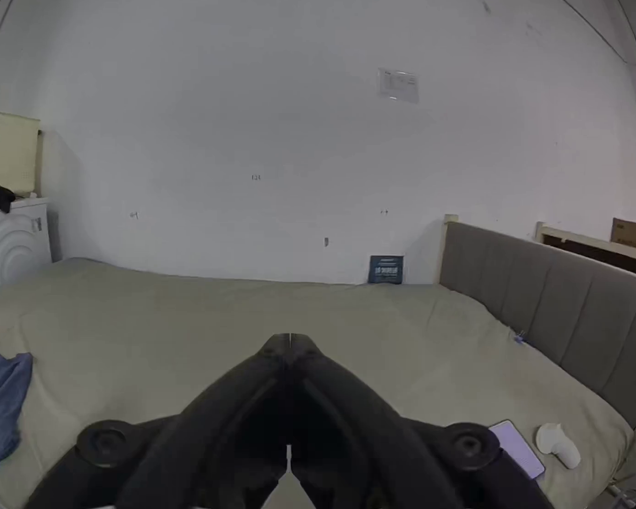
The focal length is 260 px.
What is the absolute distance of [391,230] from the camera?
1246 millimetres

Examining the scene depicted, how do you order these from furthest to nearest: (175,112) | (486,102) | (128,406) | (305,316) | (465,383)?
(486,102)
(175,112)
(305,316)
(465,383)
(128,406)

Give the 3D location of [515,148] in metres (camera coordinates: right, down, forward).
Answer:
(1.222, -0.592, 1.214)

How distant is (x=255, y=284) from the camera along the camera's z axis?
109.8cm

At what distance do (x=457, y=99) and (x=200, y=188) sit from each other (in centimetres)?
141.2

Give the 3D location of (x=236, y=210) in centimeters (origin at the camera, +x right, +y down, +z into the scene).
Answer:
(-37.4, -19.7, 114.6)

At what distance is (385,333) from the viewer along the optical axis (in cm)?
76.9

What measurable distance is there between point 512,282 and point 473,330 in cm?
20.5

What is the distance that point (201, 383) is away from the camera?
1.619 feet

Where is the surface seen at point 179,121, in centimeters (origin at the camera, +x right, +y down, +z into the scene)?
(-65.4, -62.3, 100.8)

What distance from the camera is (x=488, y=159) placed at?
47.72 inches

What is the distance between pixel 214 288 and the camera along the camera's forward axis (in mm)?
1008

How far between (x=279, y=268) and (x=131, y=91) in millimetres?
1222

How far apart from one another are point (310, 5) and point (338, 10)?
148 mm

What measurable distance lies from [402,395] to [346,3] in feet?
5.405

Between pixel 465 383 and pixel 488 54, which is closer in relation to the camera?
pixel 465 383

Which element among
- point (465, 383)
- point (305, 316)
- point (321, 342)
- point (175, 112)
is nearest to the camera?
point (465, 383)

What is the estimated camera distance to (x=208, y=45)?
3.013ft

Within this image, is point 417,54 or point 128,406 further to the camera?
point 417,54

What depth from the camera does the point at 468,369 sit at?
0.566m

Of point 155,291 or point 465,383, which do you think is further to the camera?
point 155,291

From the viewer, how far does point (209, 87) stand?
0.983 meters

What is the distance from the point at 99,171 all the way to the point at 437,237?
183.8cm
